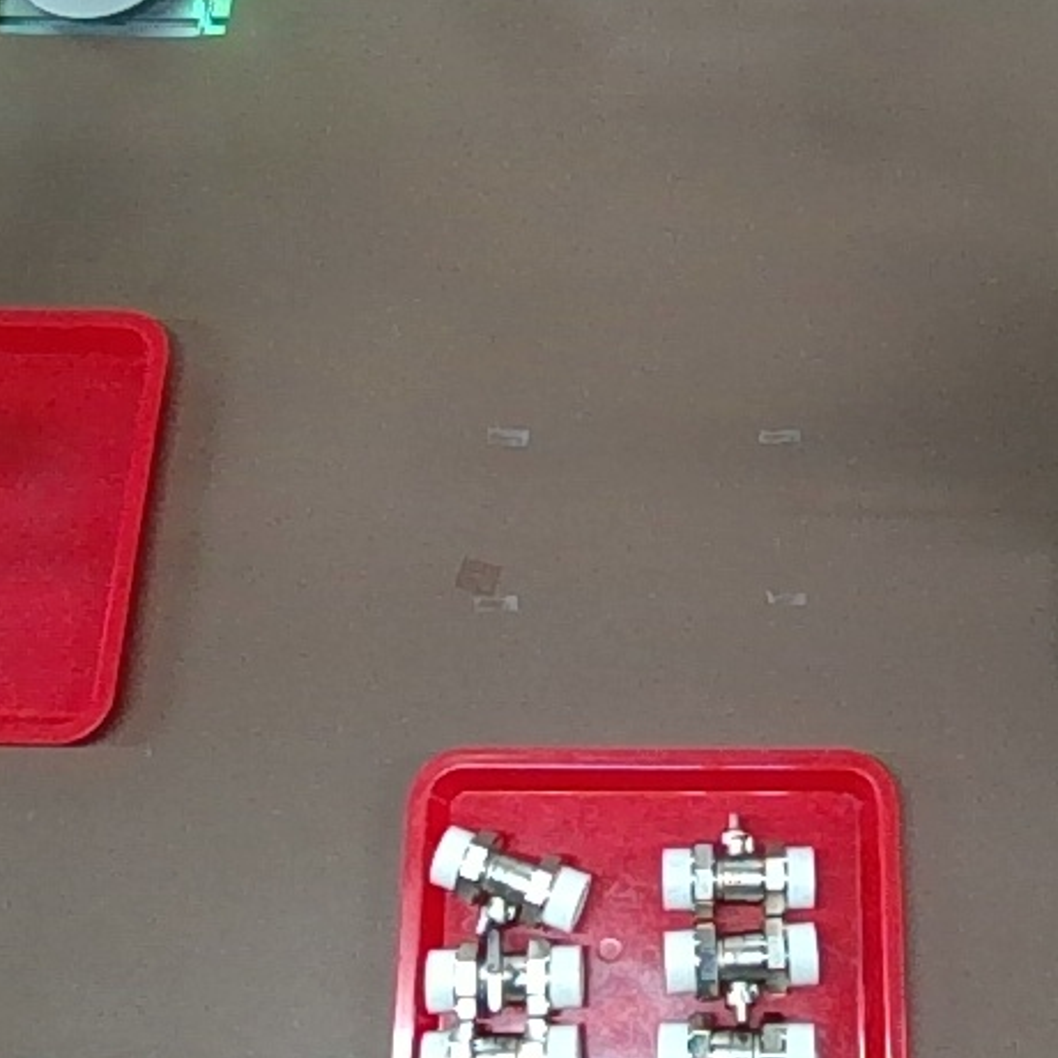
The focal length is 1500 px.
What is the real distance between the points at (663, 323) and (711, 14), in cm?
28.7
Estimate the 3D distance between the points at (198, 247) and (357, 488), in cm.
25.2
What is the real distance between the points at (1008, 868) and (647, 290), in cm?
51.9
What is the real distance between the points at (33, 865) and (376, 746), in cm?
24.7
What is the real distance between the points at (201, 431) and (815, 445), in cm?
47.0
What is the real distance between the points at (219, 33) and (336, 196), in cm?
19.2
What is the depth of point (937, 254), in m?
1.20
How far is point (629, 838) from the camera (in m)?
1.05
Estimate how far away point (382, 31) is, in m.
1.27
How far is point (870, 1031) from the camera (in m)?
0.98
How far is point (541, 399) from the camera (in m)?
1.16
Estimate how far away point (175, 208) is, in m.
1.22
